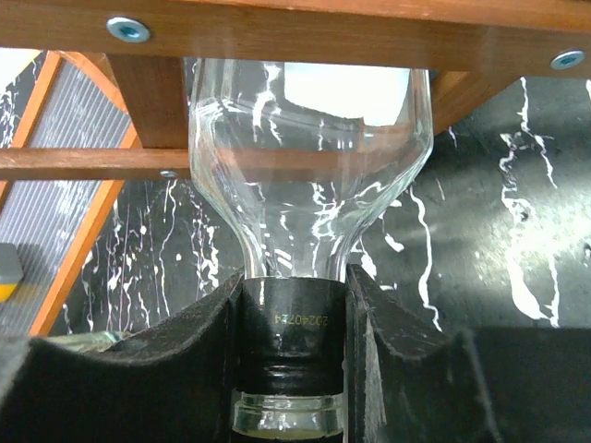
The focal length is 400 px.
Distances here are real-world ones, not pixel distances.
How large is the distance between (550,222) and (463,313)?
2.20 inches

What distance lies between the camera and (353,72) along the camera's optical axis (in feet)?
0.367

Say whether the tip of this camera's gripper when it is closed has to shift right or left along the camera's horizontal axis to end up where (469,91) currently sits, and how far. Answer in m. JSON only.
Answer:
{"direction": "right", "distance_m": 0.057}

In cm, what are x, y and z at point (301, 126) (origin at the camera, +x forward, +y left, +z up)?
(11.0, -0.2, 2.6)

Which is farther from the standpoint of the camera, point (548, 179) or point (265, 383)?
point (548, 179)

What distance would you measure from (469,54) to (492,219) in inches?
3.77

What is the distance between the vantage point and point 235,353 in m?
0.108

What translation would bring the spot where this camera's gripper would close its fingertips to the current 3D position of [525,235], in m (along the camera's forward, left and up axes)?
(0.021, -0.100, 0.013)

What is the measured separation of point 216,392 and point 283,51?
8.4 centimetres

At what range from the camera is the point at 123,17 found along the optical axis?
90mm

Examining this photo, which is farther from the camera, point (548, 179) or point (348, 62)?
point (548, 179)

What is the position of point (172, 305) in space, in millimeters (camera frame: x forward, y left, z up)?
(298, 89, -62)

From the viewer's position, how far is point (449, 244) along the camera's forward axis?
0.190 meters

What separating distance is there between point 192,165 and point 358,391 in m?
0.082

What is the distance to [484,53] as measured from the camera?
10.6 cm

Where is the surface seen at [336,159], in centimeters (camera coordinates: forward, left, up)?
(11.2, -1.2, 1.7)

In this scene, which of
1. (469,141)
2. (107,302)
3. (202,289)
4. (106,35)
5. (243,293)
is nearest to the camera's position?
(106,35)

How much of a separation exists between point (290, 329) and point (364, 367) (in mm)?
35

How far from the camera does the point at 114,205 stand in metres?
0.352

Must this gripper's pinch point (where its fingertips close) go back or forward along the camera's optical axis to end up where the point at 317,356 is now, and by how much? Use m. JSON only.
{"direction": "back", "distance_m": 0.037}

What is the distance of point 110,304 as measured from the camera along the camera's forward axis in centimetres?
34.1

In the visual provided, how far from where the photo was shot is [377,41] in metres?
0.101

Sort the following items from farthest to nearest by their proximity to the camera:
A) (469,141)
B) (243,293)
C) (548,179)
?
1. (469,141)
2. (548,179)
3. (243,293)

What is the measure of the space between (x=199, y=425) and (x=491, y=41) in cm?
11.3

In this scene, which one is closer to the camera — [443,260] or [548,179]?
[548,179]

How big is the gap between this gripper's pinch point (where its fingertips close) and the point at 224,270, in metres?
0.133

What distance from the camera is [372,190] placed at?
117 millimetres
